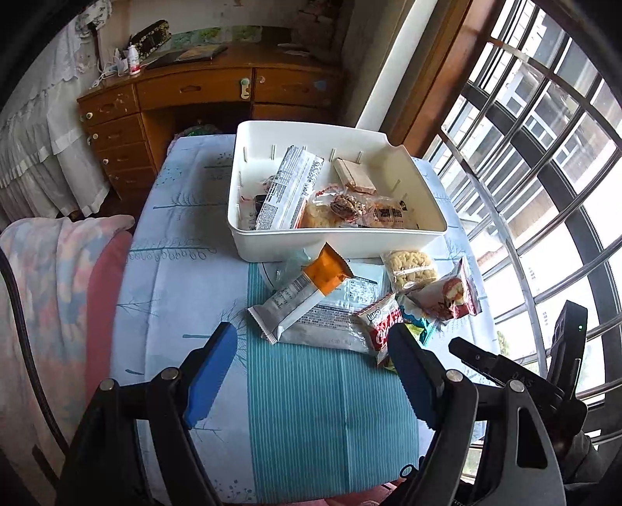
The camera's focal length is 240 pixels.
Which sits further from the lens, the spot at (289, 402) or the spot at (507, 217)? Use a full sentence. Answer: Ranking the spot at (507, 217) and the spot at (289, 402) by depth, the farther comes out as the spot at (507, 217).
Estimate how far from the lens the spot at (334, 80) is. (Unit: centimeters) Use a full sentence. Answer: Measured from the camera, the spot at (334, 80) is 69.1 cm away.
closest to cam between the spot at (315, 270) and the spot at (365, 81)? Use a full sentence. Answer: In this photo, of the spot at (315, 270) and the spot at (365, 81), the one closer to the camera is the spot at (315, 270).
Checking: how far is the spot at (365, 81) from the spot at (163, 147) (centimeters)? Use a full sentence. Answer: Going straight from the spot at (365, 81) to the spot at (163, 147) covers 100.6 cm.
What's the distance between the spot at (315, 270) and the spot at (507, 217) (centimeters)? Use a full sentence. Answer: The segment joining the spot at (315, 270) and the spot at (507, 217) has a length of 49.8 cm.
